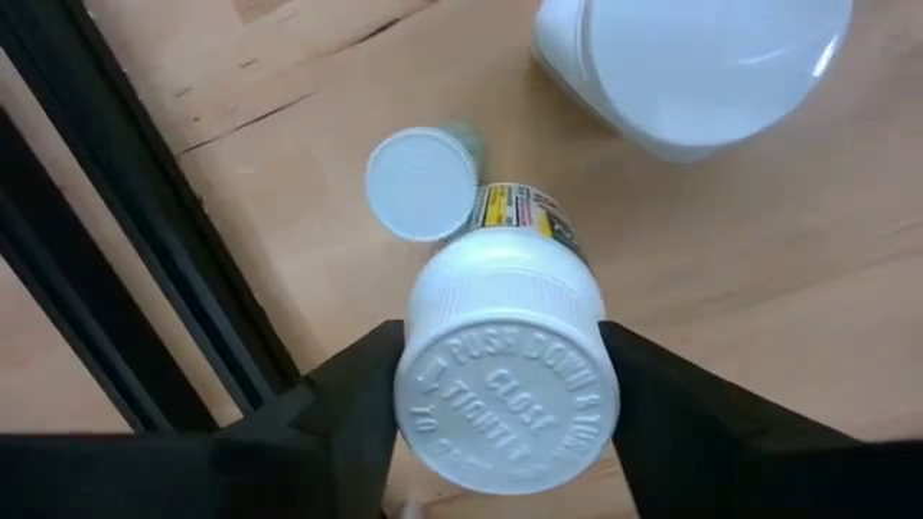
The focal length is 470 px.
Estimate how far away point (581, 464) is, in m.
0.088
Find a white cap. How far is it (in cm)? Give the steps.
Location: (421, 172)
Endpoints: (422, 127), (422, 241)
Apparent span = 241 - 127 = 114 px
Physical span ≈ 2.6 cm
Distance from the camera = focal length · physical span / apparent span = 470 · 2.6 / 114 = 10.7 cm
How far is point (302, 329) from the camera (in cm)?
18.5
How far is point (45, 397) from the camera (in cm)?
21.7
